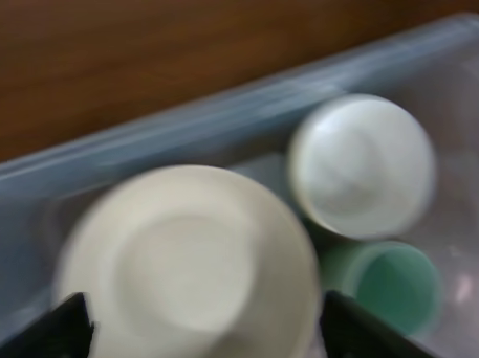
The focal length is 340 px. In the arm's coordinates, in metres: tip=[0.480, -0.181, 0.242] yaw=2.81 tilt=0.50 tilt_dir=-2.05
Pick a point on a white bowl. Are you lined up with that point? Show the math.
White bowl: at (189, 260)
Going straight down, the gripper lands at: (189, 235)
Error right in the image: about 0.000 m
Error up in the image: about -0.022 m
Image right, in the arm's axes = (cos(yaw), sin(yaw)) = (cos(2.81), sin(2.81)) = (-0.946, 0.326)
Image up, in the arm's axes = (-sin(yaw), cos(yaw)) = (-0.326, -0.946)
Move = error right * image right + error up * image up = 0.000 * (-0.946, 0.326) + (-0.022) * (-0.326, -0.946) = (0.007, 0.021) m
Target = tip + move = (0.480, -0.181) + (0.007, 0.021) = (0.487, -0.160) m
Distance to move = sqrt(0.007^2 + 0.021^2) = 0.022 m
Lined up (within 0.02 m)? 0.022 >= 0.02, so no
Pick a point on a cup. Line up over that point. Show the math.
Cup: at (382, 272)
Going straight down, the gripper lands at: (189, 235)
Error right in the image: about 0.172 m
Error up in the image: about -0.031 m
Image right, in the arm's axes = (cos(yaw), sin(yaw)) = (cos(2.81), sin(2.81)) = (-0.946, 0.326)
Image up, in the arm's axes = (-sin(yaw), cos(yaw)) = (-0.326, -0.946)
Move = error right * image right + error up * image up = 0.172 * (-0.946, 0.326) + (-0.031) * (-0.326, -0.946) = (-0.153, 0.085) m
Target = tip + move = (0.480, -0.181) + (-0.153, 0.085) = (0.327, -0.096) m
Distance to move = sqrt((-0.153)^2 + 0.085^2) = 0.175 m
Lined up before moving (within 0.02 m)? 0.175 >= 0.02, so no
